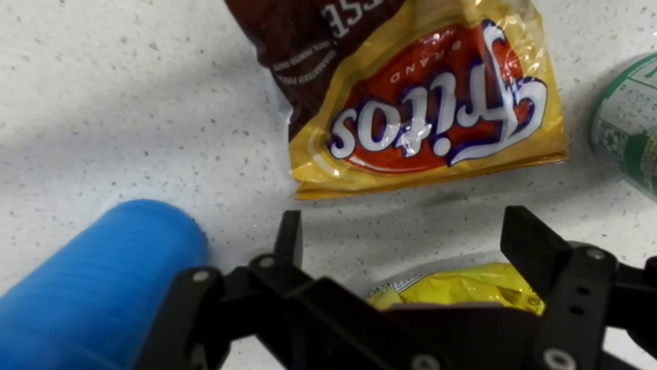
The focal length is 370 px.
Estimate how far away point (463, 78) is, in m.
0.135
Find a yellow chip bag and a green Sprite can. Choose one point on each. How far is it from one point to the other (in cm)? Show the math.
Yellow chip bag: at (416, 96), depth ≈ 14.9 cm
Green Sprite can: at (623, 119), depth ≈ 14.6 cm
Gap across the image ≈ 8.1 cm
Depth gap = 14.9 − 14.6 = 0.3 cm
Total distance = √(gap across the image² + depth gap²) = √(8.1² + 0.3²) = 8.1 cm
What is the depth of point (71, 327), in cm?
11.8
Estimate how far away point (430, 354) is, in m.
0.070
